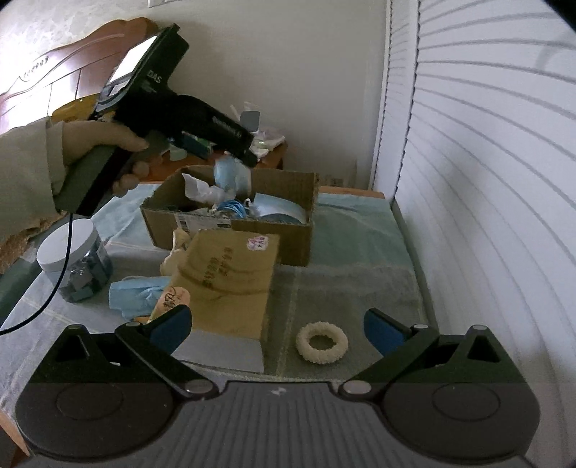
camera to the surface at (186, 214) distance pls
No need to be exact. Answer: 30cm
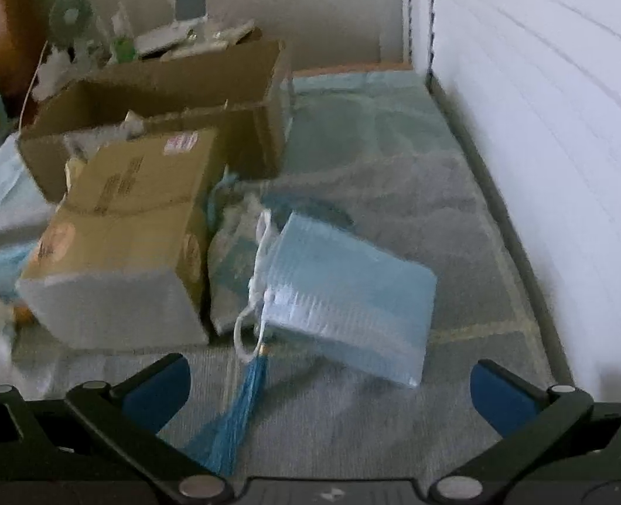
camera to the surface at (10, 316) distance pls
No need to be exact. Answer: 23cm
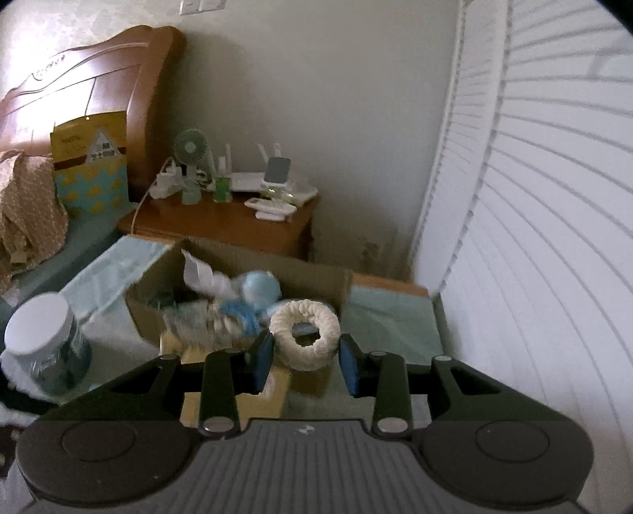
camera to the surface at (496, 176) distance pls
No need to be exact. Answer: 30cm
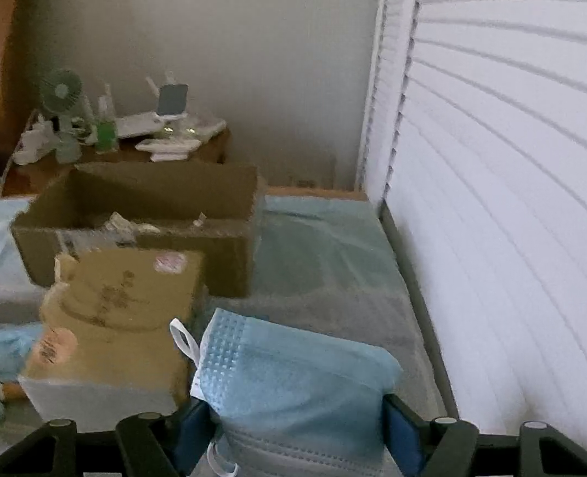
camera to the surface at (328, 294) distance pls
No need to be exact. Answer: 34cm
